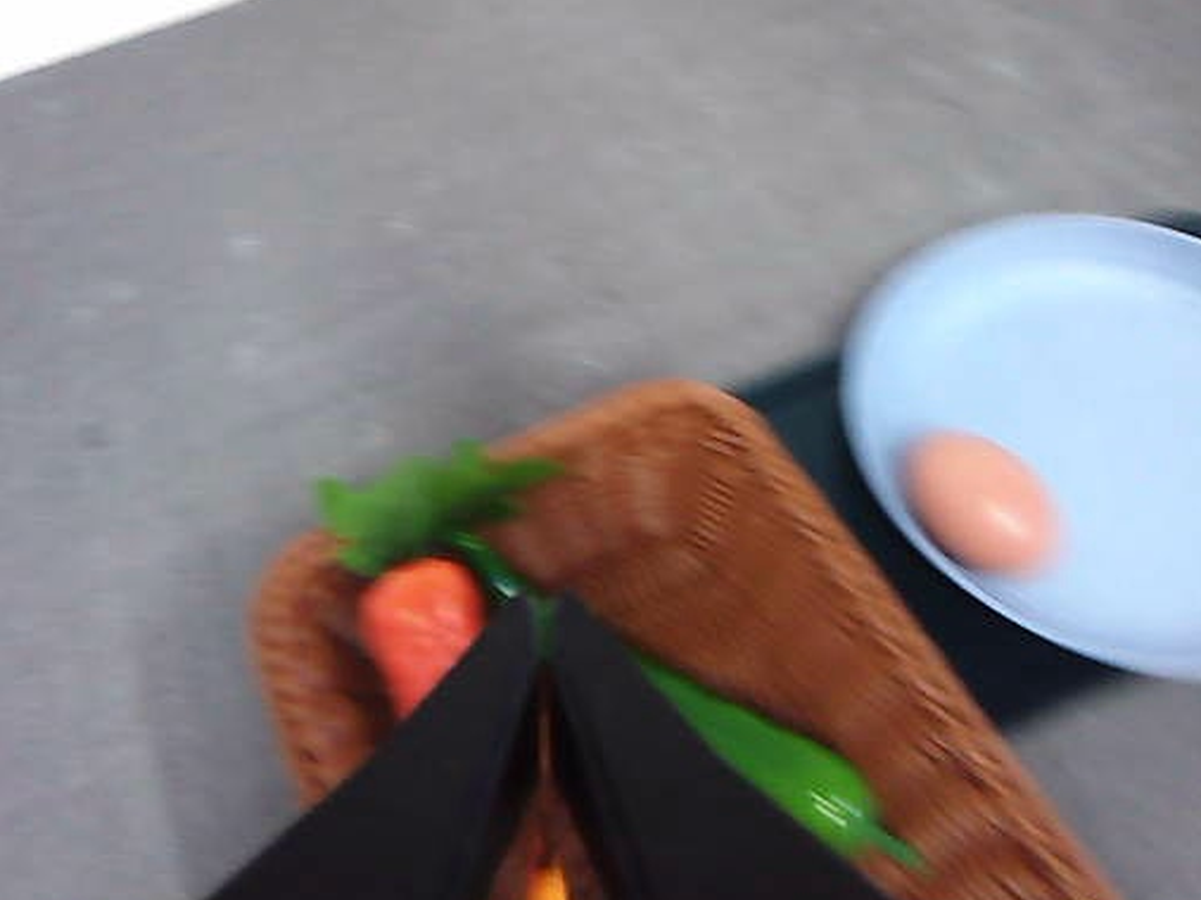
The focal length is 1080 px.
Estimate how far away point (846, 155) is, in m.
0.573
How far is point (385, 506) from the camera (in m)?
0.391
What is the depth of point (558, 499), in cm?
41.7
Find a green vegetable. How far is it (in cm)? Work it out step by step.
Location: (782, 763)
Edges: (652, 658), (918, 865)
Size in pixels = √((918 - 652)² + (865 - 658)²) = 337 px
Actual size ≈ 10.8 cm
Distance = focal length × actual size / size in pixels = 1080 × 10.8 / 337 = 34.6 cm
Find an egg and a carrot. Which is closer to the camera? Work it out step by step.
Egg: pixel (983, 504), depth ≈ 40.3 cm
Carrot: pixel (423, 609), depth ≈ 36.1 cm
Compare the depths: 36.1 < 40.3
Answer: carrot
